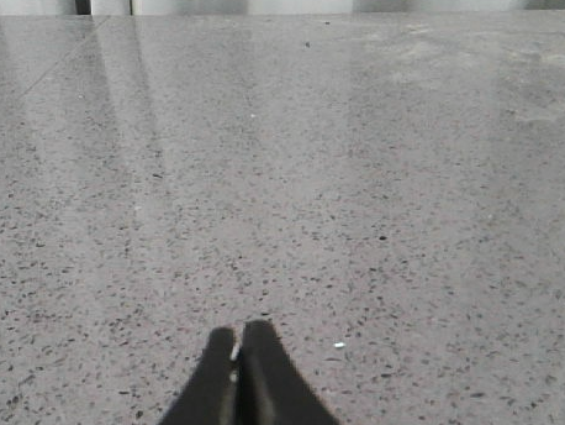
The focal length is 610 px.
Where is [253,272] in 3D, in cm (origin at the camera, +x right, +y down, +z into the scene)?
(-1.2, 2.5, 25.3)

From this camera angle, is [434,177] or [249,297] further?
[434,177]

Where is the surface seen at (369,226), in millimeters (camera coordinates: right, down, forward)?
(40, 7, 285)

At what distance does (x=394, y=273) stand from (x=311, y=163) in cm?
10.4

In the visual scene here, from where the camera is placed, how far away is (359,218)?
291 millimetres

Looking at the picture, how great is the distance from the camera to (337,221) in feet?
0.943

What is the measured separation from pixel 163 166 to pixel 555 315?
0.675ft

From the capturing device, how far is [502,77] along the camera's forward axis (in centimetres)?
46.1

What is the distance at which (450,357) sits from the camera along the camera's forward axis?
214 millimetres

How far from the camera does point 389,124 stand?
387 millimetres

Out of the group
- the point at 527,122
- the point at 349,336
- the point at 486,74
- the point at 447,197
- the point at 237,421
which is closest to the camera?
the point at 237,421

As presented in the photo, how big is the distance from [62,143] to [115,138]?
0.104 ft

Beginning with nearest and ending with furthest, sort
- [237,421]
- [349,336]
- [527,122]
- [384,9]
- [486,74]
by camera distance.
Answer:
1. [237,421]
2. [349,336]
3. [527,122]
4. [486,74]
5. [384,9]

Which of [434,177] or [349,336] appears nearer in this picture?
[349,336]

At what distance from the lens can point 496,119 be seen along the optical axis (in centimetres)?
39.3

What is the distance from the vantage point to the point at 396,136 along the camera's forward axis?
14.57 inches

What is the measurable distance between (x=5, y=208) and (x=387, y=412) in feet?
0.684

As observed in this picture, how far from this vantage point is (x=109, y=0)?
2.049ft

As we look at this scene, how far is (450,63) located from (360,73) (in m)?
0.076

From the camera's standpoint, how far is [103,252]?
0.263 meters

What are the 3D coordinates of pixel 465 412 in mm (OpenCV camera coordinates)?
(56, 61, 195)

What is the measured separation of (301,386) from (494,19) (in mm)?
594

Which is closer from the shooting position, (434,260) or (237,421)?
(237,421)
